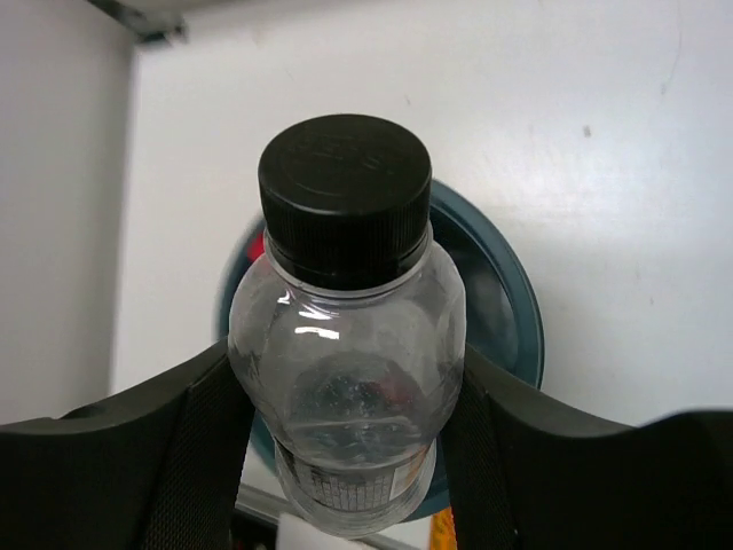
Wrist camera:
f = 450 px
the surface at (668, 367) camera range (mm): 422
the surface at (217, 366) or the surface at (530, 147) nearer camera: surface at (217, 366)
real distance the surface at (107, 340) to the surface at (217, 366) (mm): 836
